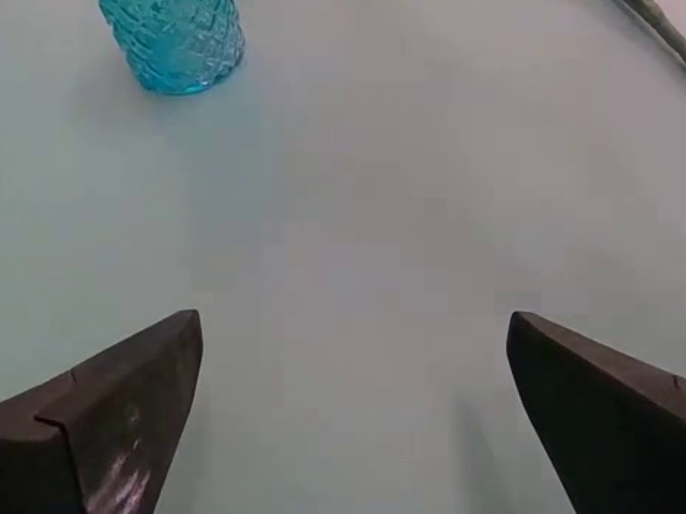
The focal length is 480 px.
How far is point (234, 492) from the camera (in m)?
0.131
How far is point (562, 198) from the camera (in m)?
0.169
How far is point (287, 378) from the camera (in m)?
0.146
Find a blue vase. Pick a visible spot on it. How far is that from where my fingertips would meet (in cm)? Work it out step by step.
Where the fingertips would meet: pixel (359, 333), depth ≈ 10.9 cm
Blue vase: pixel (176, 22), depth ≈ 18.3 cm
Ahead = object depth - fingertip depth = 18.3 - 10.9 = 7.4 cm
Right of the fingertips ≈ -6.4 cm
Down from the fingertips ≈ -10.8 cm
Total distance = √(ahead² + right² + down²) = √(7.4² + (-6.4)² + (-10.8)²) = 14.6 cm
